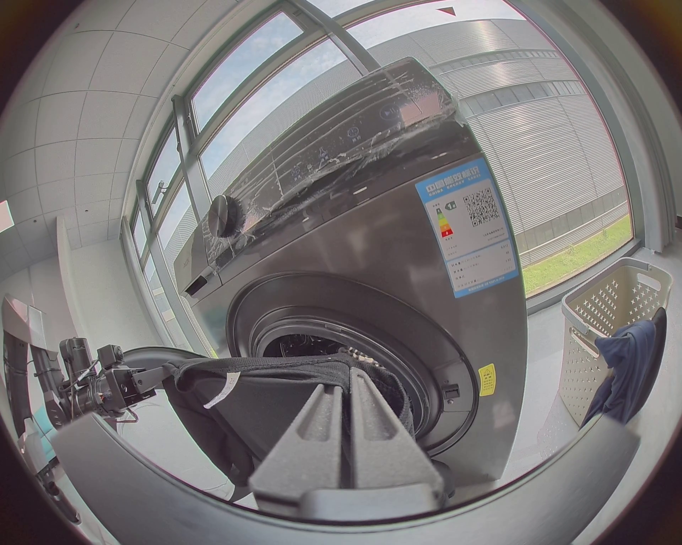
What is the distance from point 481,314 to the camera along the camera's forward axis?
0.15 m

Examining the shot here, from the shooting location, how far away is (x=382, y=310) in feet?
0.63

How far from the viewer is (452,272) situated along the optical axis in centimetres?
15.1

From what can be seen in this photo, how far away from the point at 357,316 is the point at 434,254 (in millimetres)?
108

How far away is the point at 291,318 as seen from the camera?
9.76 inches

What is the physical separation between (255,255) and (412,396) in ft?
0.92

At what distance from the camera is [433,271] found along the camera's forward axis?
157mm

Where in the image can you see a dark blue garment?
(628, 368)

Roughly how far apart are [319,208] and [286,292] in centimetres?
11.9

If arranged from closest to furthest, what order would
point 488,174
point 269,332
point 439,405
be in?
point 488,174
point 439,405
point 269,332

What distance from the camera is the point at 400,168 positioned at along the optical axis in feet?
0.46

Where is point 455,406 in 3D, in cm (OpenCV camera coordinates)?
(15.6, 18.5, 19.2)

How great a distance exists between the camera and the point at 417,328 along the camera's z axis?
18.4 centimetres

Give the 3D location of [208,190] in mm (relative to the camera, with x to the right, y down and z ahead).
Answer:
(-1150, -707, 1287)

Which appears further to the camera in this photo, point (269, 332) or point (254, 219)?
point (269, 332)

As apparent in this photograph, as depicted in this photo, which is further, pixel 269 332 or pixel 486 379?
pixel 269 332

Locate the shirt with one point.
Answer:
(271,397)

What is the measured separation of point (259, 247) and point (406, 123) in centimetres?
20.4

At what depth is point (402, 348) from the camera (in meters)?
0.20
